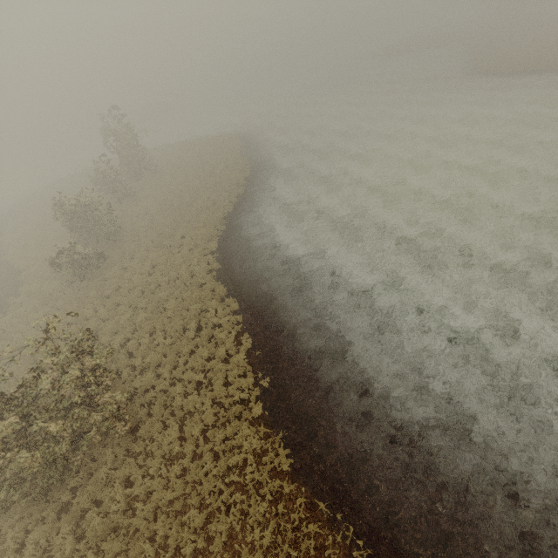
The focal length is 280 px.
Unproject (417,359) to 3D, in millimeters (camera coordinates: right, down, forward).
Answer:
(5855, 3417, 11820)

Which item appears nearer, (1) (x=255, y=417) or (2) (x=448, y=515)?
(2) (x=448, y=515)

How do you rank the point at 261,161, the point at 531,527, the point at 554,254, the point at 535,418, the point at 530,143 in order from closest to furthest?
the point at 531,527 → the point at 535,418 → the point at 554,254 → the point at 530,143 → the point at 261,161

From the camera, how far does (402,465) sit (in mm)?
9320

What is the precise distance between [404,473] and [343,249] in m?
12.0

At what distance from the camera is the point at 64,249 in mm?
19672

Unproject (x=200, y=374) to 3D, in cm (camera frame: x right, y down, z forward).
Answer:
(-363, 445, 1299)

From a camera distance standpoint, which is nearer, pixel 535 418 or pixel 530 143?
pixel 535 418

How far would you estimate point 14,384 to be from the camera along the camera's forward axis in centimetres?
1497

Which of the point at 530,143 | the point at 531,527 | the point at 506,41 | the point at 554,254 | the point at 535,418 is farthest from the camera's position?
the point at 506,41

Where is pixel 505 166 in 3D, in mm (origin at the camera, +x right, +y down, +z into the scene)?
(17245, -8539, 21266)

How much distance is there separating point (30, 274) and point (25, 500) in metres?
19.3

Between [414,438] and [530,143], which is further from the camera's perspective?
[530,143]

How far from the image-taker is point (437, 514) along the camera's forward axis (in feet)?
27.2

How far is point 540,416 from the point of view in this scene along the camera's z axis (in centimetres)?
957

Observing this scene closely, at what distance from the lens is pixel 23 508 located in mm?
10477

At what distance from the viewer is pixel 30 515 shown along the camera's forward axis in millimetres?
10516

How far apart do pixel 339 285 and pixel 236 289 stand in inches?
242

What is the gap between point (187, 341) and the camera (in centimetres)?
1490

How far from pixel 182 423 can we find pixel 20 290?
19.5 m
